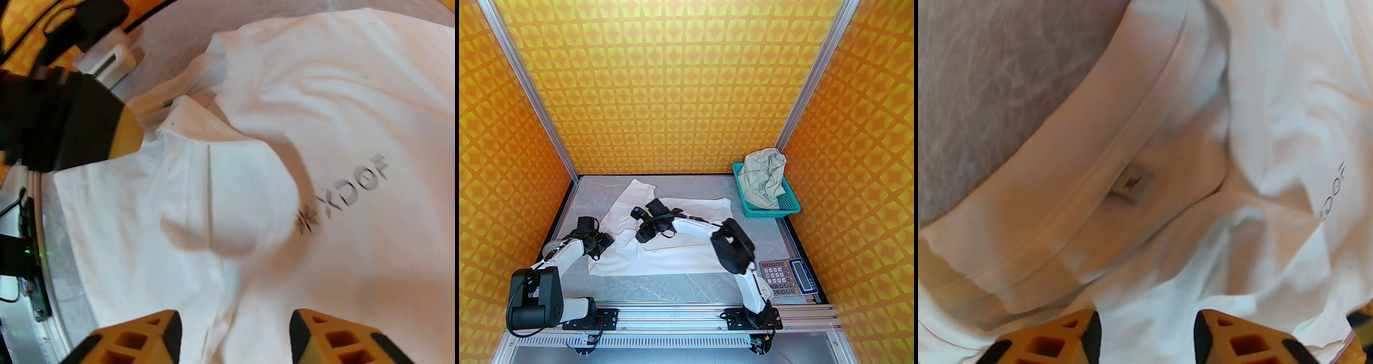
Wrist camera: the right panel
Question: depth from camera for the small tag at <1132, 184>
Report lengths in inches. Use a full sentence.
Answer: The small tag at <1132, 184> has a depth from the camera of 3.7 inches.

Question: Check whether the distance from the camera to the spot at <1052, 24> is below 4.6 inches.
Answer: yes

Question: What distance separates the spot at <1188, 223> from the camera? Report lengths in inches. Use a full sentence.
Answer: Measured from the camera, the spot at <1188, 223> is 3.9 inches away.

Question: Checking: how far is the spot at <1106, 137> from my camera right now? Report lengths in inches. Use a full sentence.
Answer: The distance between the camera and the spot at <1106, 137> comes out to 3.6 inches.

